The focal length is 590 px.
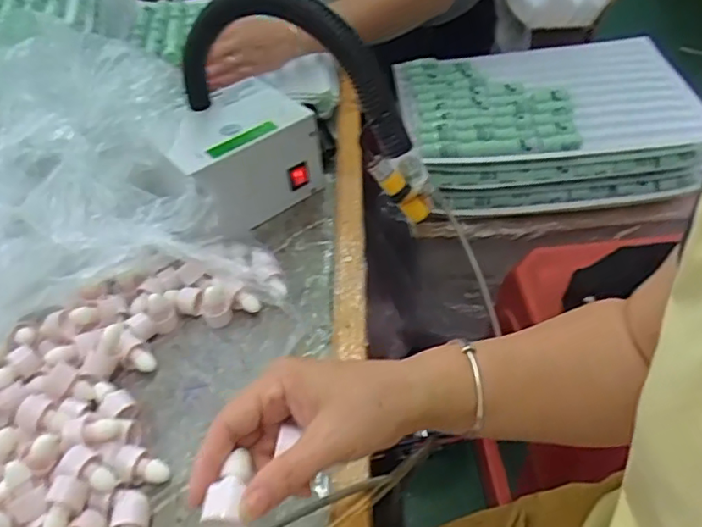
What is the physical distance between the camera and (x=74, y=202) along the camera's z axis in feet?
1.80

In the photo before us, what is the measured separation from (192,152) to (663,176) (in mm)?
710

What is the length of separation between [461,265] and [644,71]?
442 millimetres

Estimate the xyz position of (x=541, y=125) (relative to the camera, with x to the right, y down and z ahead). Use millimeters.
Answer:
(288, -209, 888)

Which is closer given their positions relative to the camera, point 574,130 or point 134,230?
point 134,230

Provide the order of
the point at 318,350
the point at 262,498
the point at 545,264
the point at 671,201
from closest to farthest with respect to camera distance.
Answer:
the point at 262,498 → the point at 318,350 → the point at 545,264 → the point at 671,201

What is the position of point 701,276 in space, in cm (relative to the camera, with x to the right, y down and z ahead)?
(15.6, 0.6, 26.4)

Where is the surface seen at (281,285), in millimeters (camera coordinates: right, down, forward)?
(-66, 21, 560)

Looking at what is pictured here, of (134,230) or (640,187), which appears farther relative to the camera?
(640,187)

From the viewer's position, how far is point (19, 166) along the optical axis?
0.57 m

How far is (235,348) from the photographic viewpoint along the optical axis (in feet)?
1.78

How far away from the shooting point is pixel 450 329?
108.1 centimetres

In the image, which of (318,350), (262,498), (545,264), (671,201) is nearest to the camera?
(262,498)

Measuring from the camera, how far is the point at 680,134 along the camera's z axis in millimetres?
868

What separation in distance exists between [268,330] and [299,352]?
0.04 metres

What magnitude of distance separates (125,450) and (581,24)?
5.766 ft

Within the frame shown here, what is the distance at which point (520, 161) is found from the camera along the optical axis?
86.9cm

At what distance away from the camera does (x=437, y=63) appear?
1.06 metres

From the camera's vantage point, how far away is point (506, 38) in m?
1.25

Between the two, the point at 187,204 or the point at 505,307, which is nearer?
the point at 187,204

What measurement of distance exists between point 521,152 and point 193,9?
65.1 cm

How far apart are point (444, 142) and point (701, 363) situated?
654mm

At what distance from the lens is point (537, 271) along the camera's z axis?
824 millimetres
